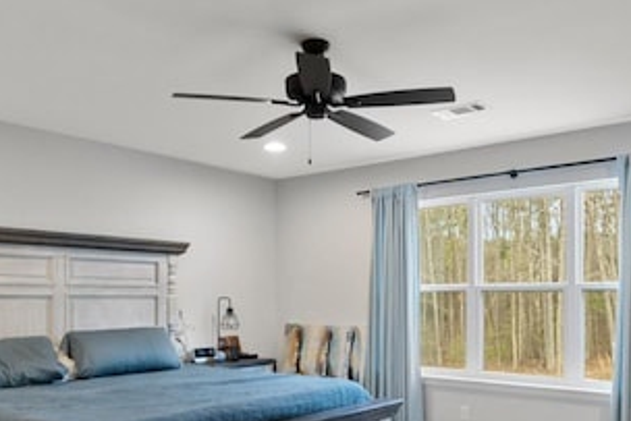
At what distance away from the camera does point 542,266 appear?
4953 millimetres

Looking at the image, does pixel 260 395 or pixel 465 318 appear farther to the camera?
pixel 465 318

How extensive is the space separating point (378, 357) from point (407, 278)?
72 cm

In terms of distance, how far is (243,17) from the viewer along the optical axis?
9.57 feet

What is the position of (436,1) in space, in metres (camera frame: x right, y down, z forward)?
(0.49, -0.83, 2.75)

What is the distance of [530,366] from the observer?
491cm

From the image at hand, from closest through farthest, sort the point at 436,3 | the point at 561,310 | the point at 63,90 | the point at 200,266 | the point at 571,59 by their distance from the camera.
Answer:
the point at 436,3 < the point at 571,59 < the point at 63,90 < the point at 561,310 < the point at 200,266

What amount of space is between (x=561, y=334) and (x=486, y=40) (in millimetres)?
2575

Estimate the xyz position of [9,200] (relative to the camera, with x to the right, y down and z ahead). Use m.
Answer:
(-2.10, -0.05, 4.70)

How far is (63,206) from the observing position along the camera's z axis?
498cm

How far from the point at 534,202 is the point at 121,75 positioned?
3115 millimetres

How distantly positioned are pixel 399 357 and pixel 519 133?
2012 mm

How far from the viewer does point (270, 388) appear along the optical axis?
3.75 m

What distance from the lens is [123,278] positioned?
5196 mm

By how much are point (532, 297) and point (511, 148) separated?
1.16 metres

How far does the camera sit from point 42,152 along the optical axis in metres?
4.91

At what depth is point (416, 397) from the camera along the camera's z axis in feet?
17.3

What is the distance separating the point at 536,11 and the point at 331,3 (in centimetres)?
86

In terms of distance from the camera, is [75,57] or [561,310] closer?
[75,57]

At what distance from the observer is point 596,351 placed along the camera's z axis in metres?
4.60

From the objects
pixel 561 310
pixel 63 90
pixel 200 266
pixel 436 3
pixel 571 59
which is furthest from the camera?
pixel 200 266

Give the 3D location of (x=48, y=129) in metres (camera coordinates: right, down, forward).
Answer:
(-1.89, -0.55, 4.89)

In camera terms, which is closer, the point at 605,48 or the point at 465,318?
the point at 605,48
